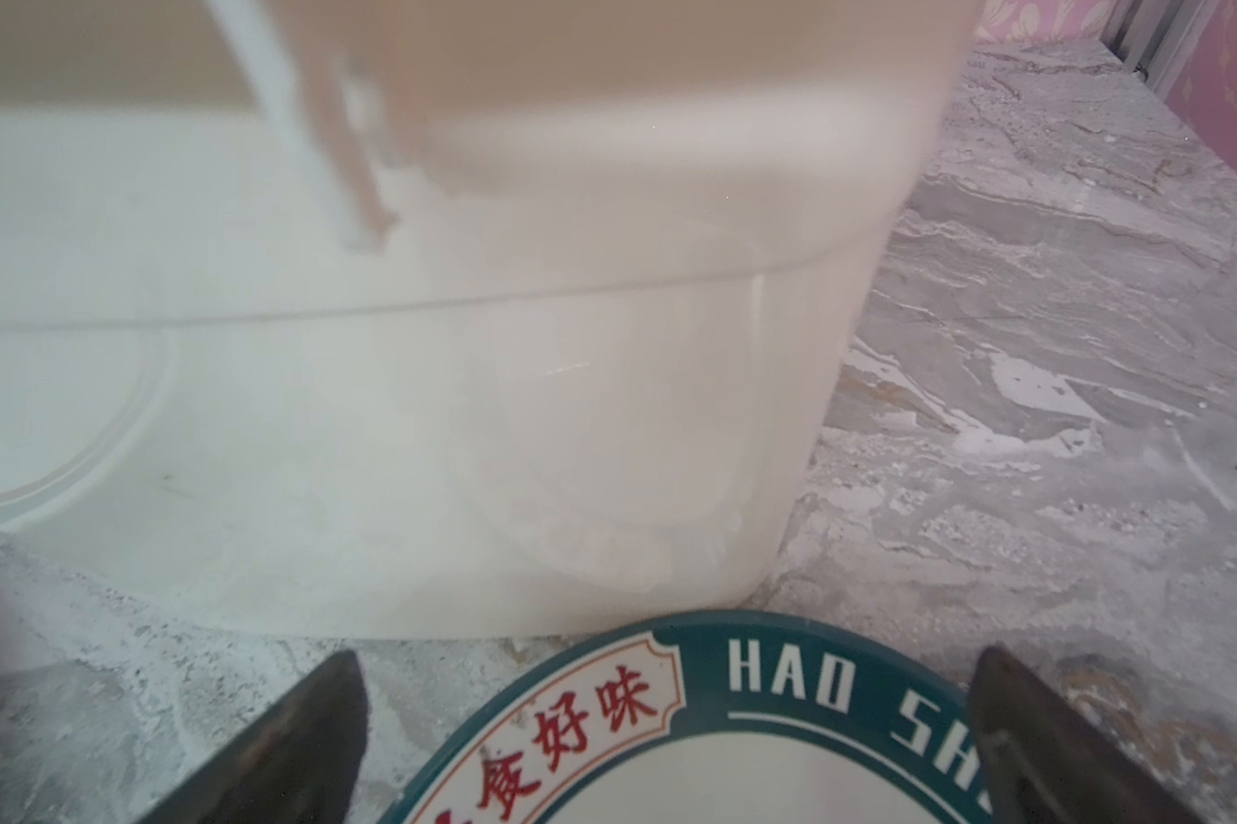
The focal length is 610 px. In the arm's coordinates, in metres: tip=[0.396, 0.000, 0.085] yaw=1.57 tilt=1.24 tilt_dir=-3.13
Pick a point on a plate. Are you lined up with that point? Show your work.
Plate: pixel (721, 750)
Spot straight below the gripper: (673, 782)
Error right in the image: about 0.012 m
Error up in the image: about 0.005 m
Image right, in the arm's axes = (cos(yaw), sin(yaw)) = (cos(1.57), sin(1.57)) = (0.001, 1.000)
Image up, in the arm's axes = (-sin(yaw), cos(yaw)) = (-1.000, 0.001)
Move = error right * image right + error up * image up = 0.012 * (0.001, 1.000) + 0.005 * (-1.000, 0.001) = (-0.005, 0.012) m
Goal = tip + move = (0.396, 0.000) + (-0.005, 0.012) = (0.391, 0.012) m
Distance to move = sqrt((-0.005)^2 + 0.012^2) = 0.013 m
Lined up (within 0.02 m)? 0.013 < 0.02, so yes
